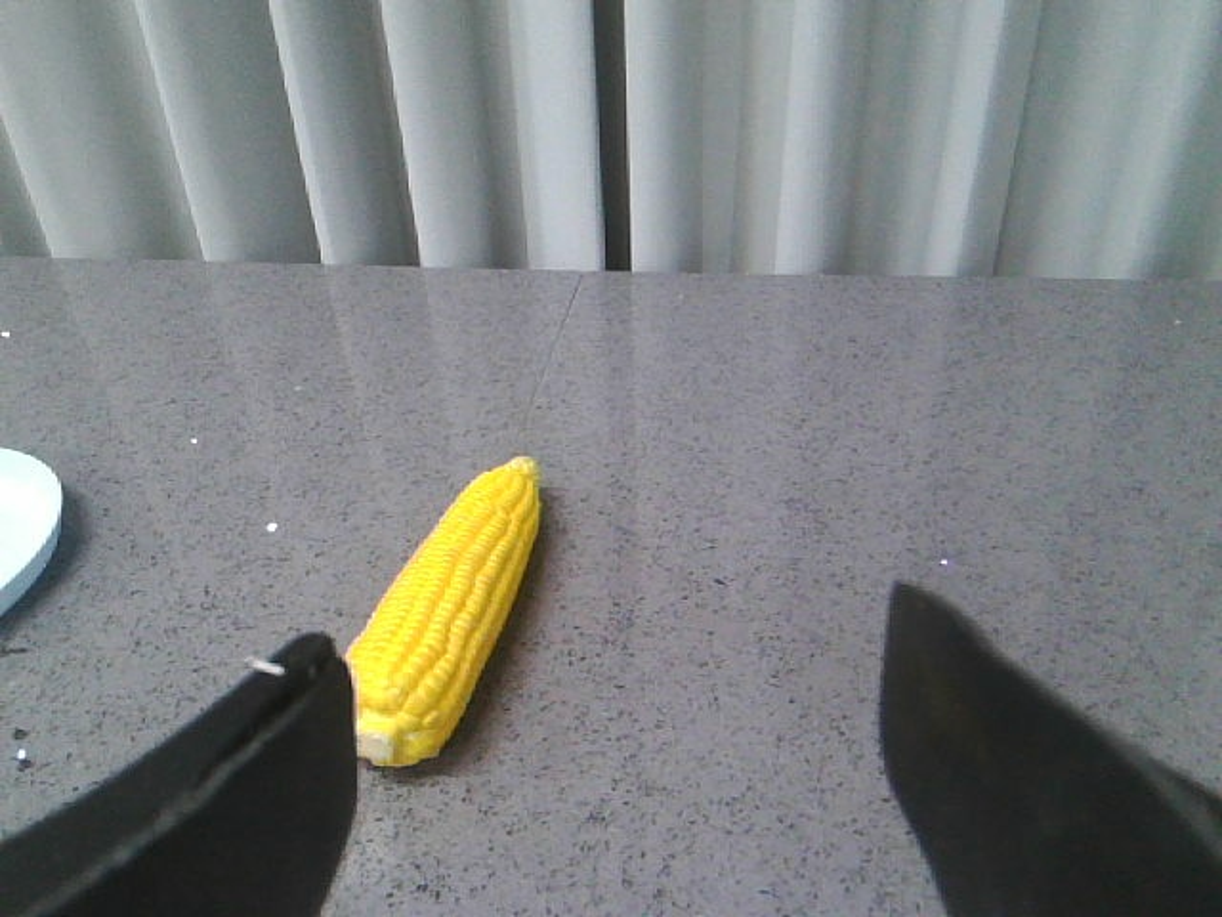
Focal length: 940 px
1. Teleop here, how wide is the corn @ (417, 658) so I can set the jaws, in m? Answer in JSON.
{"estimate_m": 0.047}
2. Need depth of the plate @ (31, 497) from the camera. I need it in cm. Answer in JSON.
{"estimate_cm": 48.6}
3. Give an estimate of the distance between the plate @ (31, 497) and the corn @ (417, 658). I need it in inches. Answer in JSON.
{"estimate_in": 10.7}
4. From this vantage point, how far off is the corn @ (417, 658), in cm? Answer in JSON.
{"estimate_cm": 34.4}
